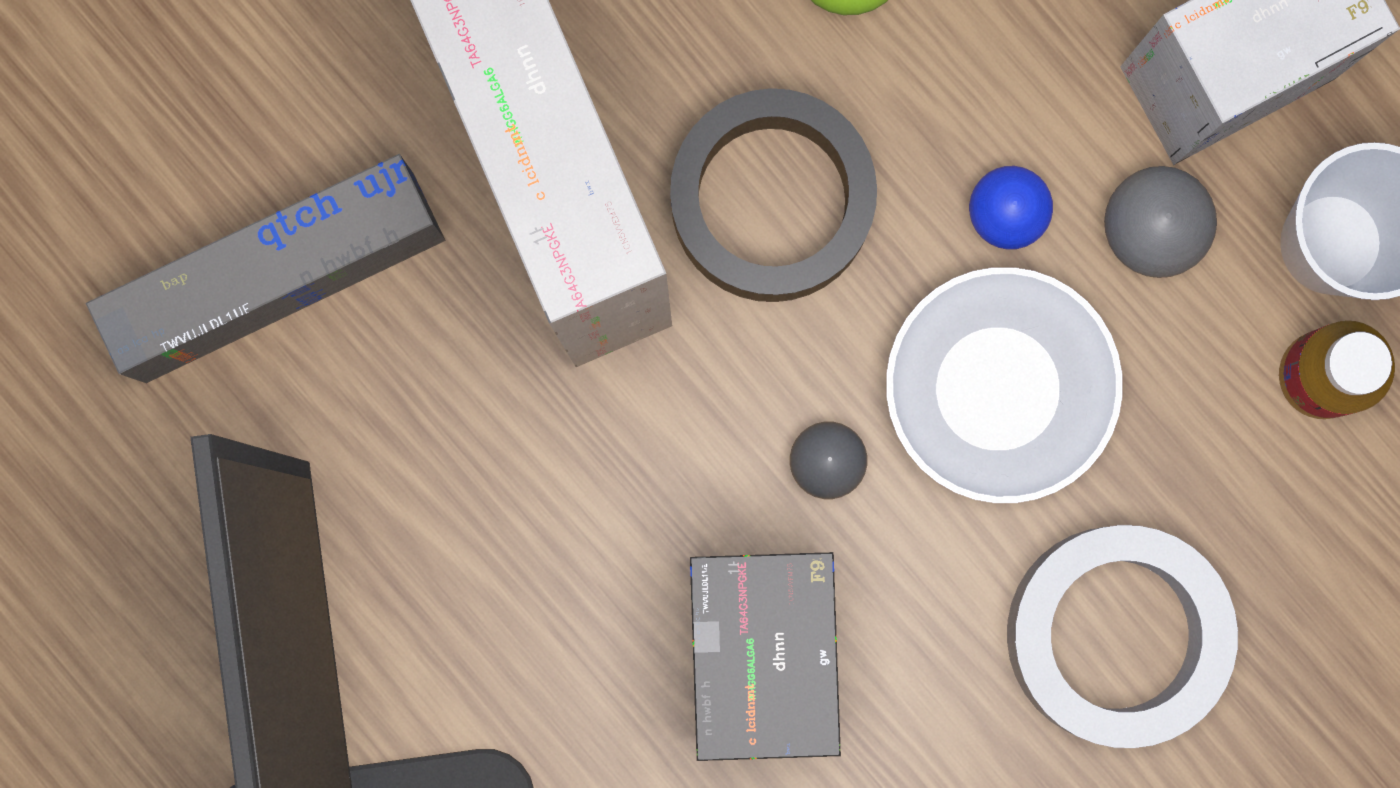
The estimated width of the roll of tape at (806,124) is 0.10 m.
